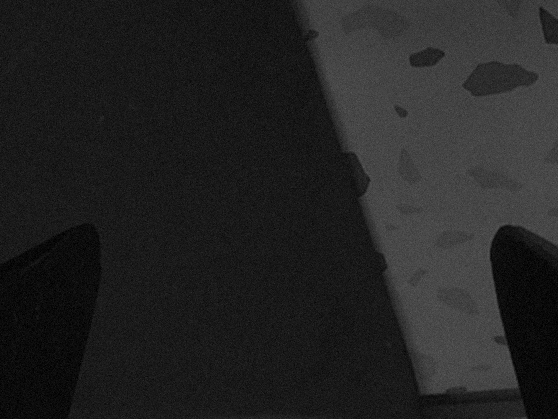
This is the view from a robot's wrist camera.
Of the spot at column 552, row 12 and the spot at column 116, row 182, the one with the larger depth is the spot at column 116, row 182.
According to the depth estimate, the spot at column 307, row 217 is 26 cm from the camera.
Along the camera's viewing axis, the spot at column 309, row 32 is 21 cm out.
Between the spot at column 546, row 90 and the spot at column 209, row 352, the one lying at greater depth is the spot at column 209, row 352.
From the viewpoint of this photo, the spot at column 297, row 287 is 28 cm away.
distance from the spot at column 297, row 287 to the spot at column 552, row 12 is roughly 15 cm
